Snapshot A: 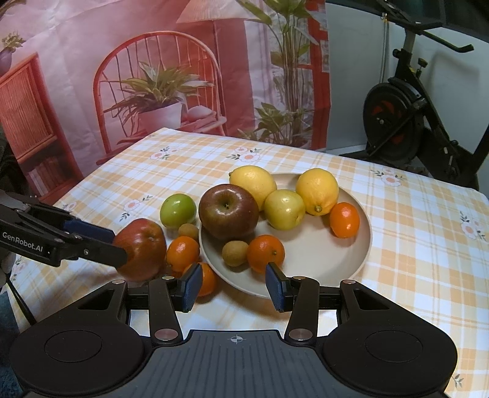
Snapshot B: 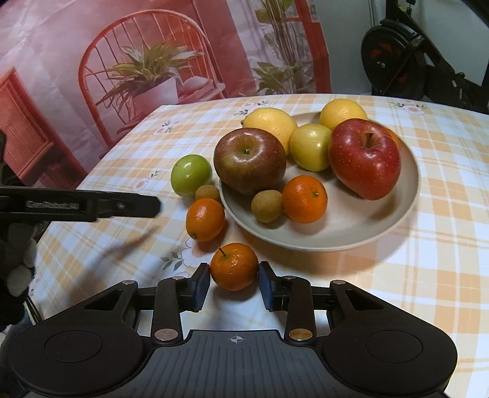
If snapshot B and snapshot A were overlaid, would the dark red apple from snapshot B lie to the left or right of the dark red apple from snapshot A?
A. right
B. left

A.

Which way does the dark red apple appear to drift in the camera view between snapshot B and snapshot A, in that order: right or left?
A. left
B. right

A.

